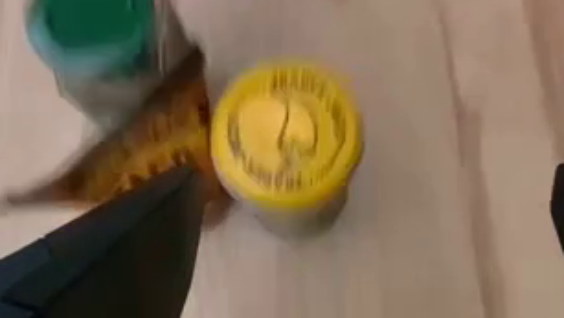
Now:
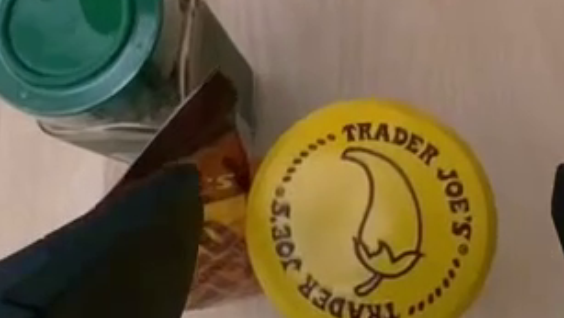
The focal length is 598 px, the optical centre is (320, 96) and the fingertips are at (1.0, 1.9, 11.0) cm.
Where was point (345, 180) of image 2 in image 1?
[271, 109]
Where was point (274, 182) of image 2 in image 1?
[228, 111]
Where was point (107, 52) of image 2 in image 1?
[116, 35]
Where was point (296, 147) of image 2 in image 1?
[241, 91]
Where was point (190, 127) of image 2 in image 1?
[169, 86]
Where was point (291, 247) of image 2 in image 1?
[238, 147]
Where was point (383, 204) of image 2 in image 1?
[294, 122]
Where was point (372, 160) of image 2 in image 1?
[287, 98]
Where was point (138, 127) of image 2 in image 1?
[130, 88]
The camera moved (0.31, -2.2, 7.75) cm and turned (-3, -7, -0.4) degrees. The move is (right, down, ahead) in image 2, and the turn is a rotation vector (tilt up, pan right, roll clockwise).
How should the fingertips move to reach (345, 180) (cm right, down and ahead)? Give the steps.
Match in image 1: (271, 109)
Lens distortion: small
Corrected for the turn = (271, 109) rotated by (3, 7, 0.4) degrees = (344, 78)
Disparity in y = 78 - 180 = -102 px
Pixels from centre = 78 - 96 = -18 px
Depth = (focal length * move down - pixels from centre * move ahead) / disparity = (598 * (-2.2) - (-18) * 7.75) / (-102) = (-1315.6 - (-139.5)) / (-102) = -1176.1 / (-102) = 11.5 cm
Right of the camera = (x - centre x) * depth / focal length = (345 - 320) * 11.5 / 598 = 0.5 cm
Down from the camera = (y - centre y) * depth / focal length = (180 - 96) * 11.5 / 598 = 1.6 cm
From the fingertips = (right, down, depth) - fingertips = (0.5, 1.6, 11.5) - (1.0, 1.9, 11.0) = (-0.5, -0.3, 0.5) cm
Between the fingers? maybe
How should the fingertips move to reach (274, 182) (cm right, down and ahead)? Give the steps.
Match in image 1: (228, 111)
Lens distortion: small
Corrected for the turn = (228, 111) rotated by (3, 7, 0.4) degrees = (302, 79)
Disparity in y = 79 - 182 = -103 px
Pixels from centre = 79 - 96 = -17 px
Depth = (focal length * move down - pixels from centre * move ahead) / disparity = (598 * (-2.2) - (-17) * 7.75) / (-103) = (-1315.6 - (-131.75)) / (-103) = -1183.85 / (-103) = 11.5 cm
Right of the camera = (x - centre x) * depth / focal length = (274 - 320) * 11.5 / 598 = -0.9 cm
Down from the camera = (y - centre y) * depth / focal length = (182 - 96) * 11.5 / 598 = 1.7 cm
From the fingertips = (right, down, depth) - fingertips = (-0.9, 1.7, 11.5) - (1.0, 1.9, 11.0) = (-1.9, -0.2, 0.5) cm
Between the fingers? maybe
